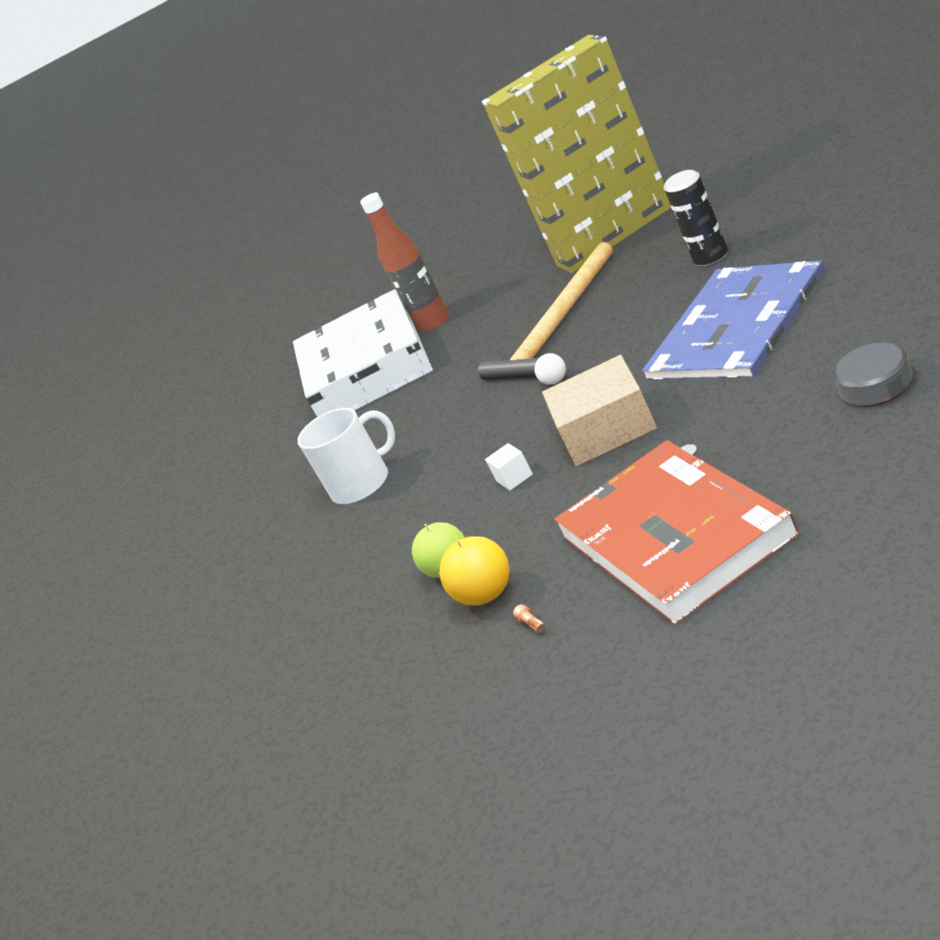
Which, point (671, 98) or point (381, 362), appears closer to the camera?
point (381, 362)

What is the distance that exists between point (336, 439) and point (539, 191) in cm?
54.2

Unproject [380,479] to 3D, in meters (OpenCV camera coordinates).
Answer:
(-0.124, 0.014, 2.015)

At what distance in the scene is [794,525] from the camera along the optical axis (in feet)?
5.077

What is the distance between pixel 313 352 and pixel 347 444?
394 mm

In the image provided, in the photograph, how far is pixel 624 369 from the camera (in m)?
1.853

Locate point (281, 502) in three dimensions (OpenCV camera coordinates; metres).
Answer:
(-0.271, 0.047, 2.100)

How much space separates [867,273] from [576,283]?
46.1cm

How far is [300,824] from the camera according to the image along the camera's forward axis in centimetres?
152.1

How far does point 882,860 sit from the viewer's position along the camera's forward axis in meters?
1.182

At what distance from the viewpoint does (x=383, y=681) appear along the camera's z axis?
1.656 meters

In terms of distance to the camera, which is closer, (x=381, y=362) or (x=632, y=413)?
(x=632, y=413)

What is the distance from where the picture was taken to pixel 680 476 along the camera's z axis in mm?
1677

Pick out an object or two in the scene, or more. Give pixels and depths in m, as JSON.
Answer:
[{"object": "hammer", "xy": [547, 323], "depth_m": 2.142}, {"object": "book", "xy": [676, 529], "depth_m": 1.599}]

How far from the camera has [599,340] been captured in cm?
208.0

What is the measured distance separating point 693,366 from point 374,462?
45.4cm

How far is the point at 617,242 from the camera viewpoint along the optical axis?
2.307m

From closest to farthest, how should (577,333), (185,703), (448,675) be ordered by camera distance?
(448,675) < (185,703) < (577,333)
